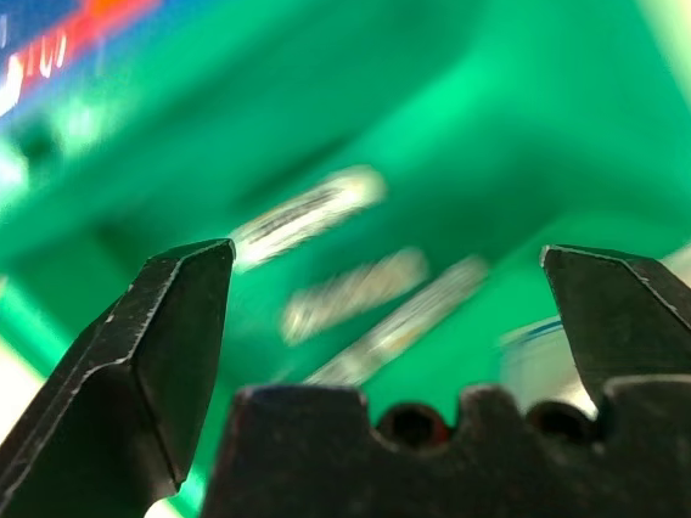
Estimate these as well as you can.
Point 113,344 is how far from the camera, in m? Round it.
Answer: The depth is 0.06 m.
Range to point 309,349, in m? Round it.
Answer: Looks like 0.19 m.
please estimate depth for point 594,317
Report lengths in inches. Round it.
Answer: About 3 in from the camera.
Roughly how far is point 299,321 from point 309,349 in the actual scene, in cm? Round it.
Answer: It's about 1 cm.
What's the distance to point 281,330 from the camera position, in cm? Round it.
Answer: The depth is 18 cm.
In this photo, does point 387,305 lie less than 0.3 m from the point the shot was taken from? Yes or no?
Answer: yes
